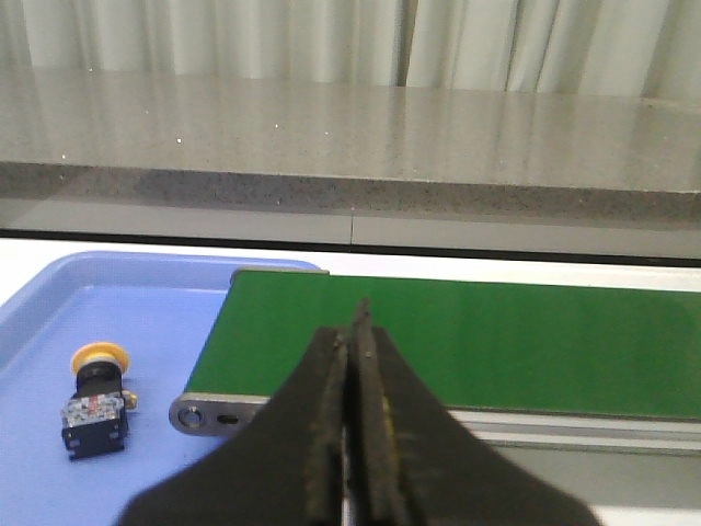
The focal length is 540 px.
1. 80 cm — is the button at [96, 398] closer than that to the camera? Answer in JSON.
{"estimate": true}
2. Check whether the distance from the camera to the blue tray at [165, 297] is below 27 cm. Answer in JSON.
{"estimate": false}
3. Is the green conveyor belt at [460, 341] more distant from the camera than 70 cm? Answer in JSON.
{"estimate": false}
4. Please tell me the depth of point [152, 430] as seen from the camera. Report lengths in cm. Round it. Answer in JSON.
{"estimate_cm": 37}
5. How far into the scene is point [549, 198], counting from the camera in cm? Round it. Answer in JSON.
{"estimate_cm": 60}
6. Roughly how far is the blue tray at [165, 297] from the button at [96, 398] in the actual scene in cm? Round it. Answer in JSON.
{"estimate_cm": 17}
